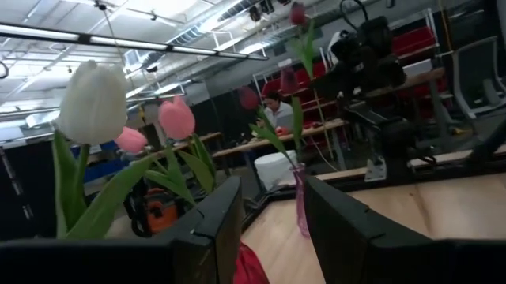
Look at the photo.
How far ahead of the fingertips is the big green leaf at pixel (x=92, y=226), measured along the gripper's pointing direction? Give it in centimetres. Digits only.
2.0
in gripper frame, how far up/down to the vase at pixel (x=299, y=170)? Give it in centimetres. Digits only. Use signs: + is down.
17.1
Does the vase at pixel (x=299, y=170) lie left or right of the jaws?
right
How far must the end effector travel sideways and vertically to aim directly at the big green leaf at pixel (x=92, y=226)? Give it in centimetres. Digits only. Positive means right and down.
-10.0, 3.5
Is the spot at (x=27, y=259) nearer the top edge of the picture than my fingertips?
no
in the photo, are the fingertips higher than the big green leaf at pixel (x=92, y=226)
yes
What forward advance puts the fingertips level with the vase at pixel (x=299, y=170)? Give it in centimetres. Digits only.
37.2
